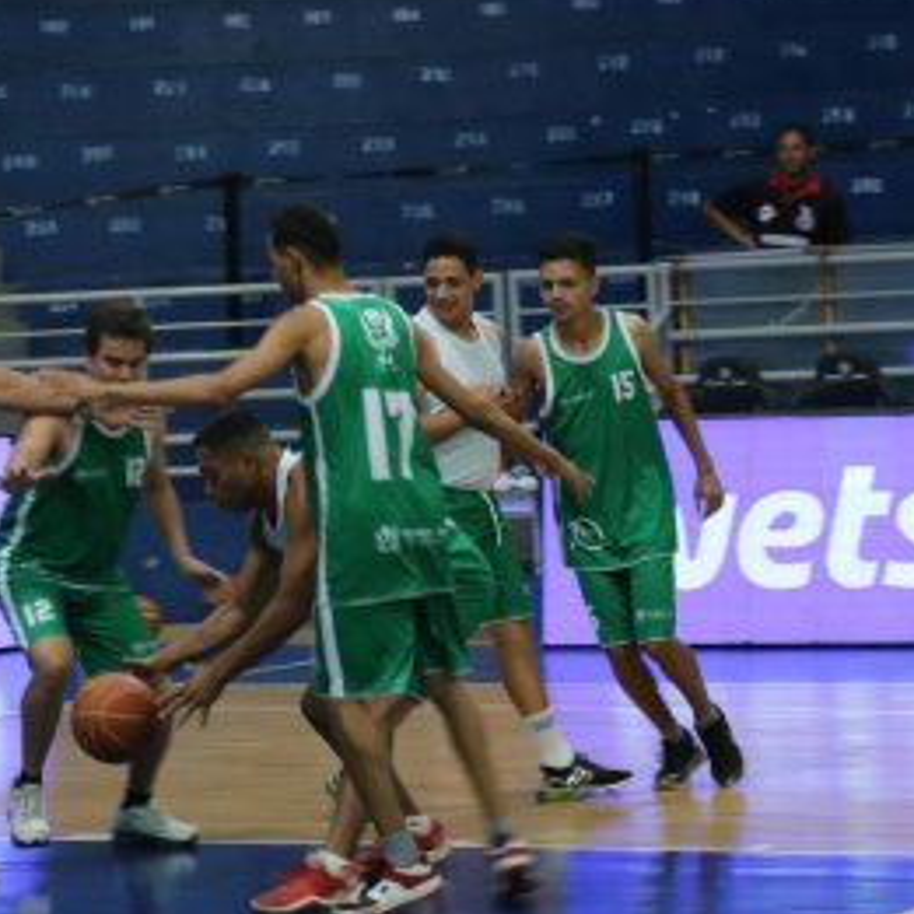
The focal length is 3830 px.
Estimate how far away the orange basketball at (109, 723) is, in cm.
1128.9
